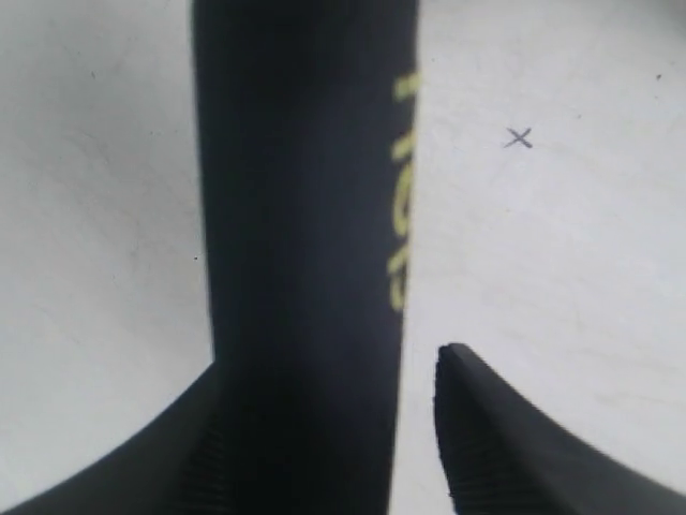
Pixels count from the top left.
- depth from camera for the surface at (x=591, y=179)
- about 0.170 metres
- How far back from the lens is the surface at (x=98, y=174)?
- about 0.261 metres
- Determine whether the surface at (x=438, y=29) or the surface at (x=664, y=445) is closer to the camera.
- the surface at (x=664, y=445)
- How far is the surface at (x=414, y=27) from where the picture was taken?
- about 0.201 metres
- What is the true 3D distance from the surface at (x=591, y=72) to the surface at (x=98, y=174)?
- about 0.220 metres
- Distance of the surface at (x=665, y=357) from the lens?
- about 0.156 metres
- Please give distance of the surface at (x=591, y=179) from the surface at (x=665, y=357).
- about 0.057 metres
